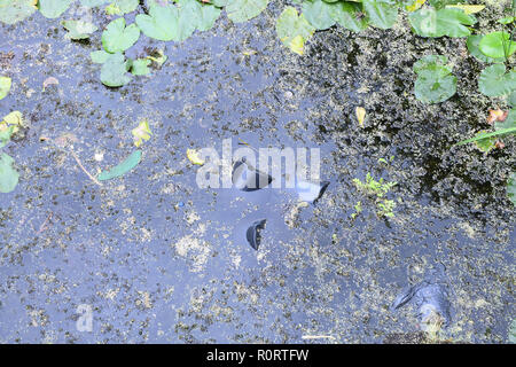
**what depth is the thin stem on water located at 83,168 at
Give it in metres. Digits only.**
2.97

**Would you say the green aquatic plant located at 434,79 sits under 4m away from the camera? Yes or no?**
Yes

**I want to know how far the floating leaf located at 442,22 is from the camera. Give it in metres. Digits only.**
3.15

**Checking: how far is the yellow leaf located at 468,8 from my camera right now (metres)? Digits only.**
3.19

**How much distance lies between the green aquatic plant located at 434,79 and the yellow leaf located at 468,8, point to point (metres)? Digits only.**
0.41

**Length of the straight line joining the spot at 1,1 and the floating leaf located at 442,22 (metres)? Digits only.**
2.00

